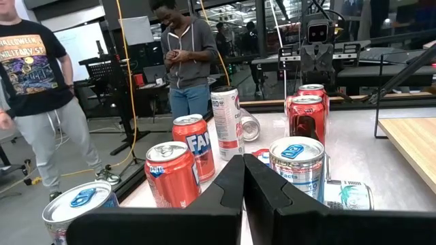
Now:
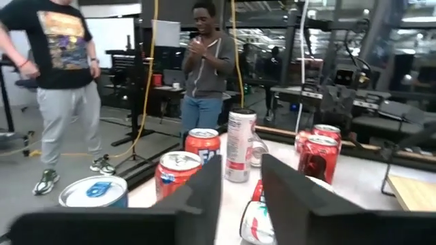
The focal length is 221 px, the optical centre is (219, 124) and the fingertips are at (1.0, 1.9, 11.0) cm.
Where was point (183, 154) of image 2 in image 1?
[168, 144]
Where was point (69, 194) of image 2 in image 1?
[54, 210]
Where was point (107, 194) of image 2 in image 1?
[92, 200]
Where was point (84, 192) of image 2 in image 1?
[69, 204]
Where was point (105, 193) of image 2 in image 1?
[90, 200]
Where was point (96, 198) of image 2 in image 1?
[81, 206]
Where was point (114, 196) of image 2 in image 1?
[99, 200]
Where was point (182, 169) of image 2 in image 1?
[169, 158]
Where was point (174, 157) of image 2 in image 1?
[159, 149]
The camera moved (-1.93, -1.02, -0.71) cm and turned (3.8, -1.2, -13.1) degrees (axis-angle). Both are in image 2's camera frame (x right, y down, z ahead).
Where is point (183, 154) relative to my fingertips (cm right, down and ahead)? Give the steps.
Same point in image 1: (168, 144)
Lens distortion: small
Corrected for the turn = (168, 144) rotated by (-3.8, 1.2, 13.1) degrees = (168, 147)
Disparity in x = 168 - 183 = -15 px
Pixels from centre = 168 - 219 = -51 px
Depth = (focal length · move right - pixels from centre · move ahead) / disparity = (221 · (-1.93) - (-51) · (-0.71)) / (-15) = (-426.53 - 36.21) / (-15) = -462.74 / (-15) = 30.8 cm
Right of the camera = (x - centre x) · depth / focal length = (183 - 219) · 30.8 / 221 = -5.0 cm
Down from the camera = (y - centre y) · depth / focal length = (154 - 124) · 30.8 / 221 = 4.2 cm
From the fingertips = (right, down, depth) - fingertips = (-5.0, 4.2, 30.8) - (1.0, 1.9, 11.0) = (-6.0, 2.3, 19.8) cm
If I closed now, would that point be between the fingertips? no
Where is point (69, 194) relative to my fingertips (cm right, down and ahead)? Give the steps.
Same point in image 1: (54, 210)
Lens distortion: small
Corrected for the turn = (54, 210) rotated by (-3.8, 1.2, 13.1) degrees = (41, 186)
Disparity in x = 41 - 69 = -28 px
Pixels from centre = 41 - 219 = -178 px
Depth = (focal length · move right - pixels from centre · move ahead) / disparity = (221 · (-1.93) - (-178) · (-0.71)) / (-28) = (-426.53 - 126.38) / (-28) = -552.91 / (-28) = 19.7 cm
Right of the camera ≈ -13.5 cm
Down from the camera ≈ 6.4 cm
From the fingertips = (right, down, depth) - fingertips = (-13.5, 6.4, 19.7) - (1.0, 1.9, 11.0) = (-14.5, 4.5, 8.7) cm
If I closed now, would that point be between the fingertips? no
